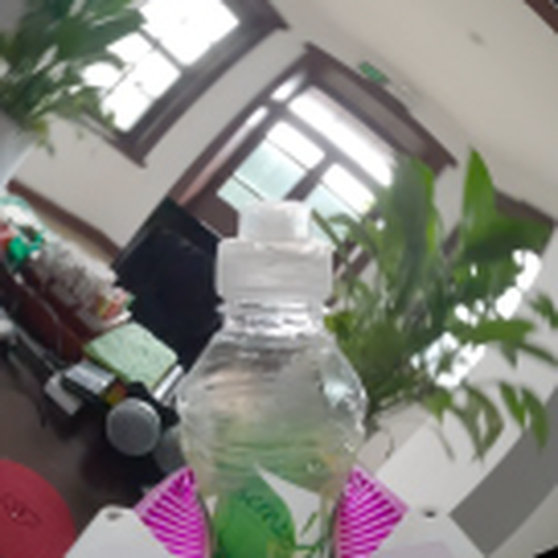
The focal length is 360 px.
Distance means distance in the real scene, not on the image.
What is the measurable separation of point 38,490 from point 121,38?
60.2 cm

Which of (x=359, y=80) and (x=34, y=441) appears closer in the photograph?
(x=34, y=441)

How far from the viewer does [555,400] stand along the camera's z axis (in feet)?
2.596

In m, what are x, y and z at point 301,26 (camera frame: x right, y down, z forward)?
(0.254, -2.573, 2.941)

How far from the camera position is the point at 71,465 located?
23.6 cm

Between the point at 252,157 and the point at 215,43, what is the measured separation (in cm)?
128.9

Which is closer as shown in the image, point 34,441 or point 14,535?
point 14,535

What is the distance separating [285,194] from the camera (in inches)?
131.42

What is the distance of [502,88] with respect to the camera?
2.008 meters

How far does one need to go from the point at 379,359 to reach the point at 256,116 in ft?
10.493

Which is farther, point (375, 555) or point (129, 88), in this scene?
point (129, 88)

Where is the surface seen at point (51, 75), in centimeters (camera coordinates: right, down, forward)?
(-36.6, -35.0, 42.5)

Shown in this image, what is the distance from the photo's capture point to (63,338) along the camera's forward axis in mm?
348

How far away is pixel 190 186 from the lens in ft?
10.297

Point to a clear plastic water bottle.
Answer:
(264,432)

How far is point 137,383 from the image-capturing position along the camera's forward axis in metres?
0.327

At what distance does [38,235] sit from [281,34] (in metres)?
3.473

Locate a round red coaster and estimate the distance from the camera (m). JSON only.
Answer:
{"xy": [10, 498], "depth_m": 0.155}

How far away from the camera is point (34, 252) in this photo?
40.8 centimetres
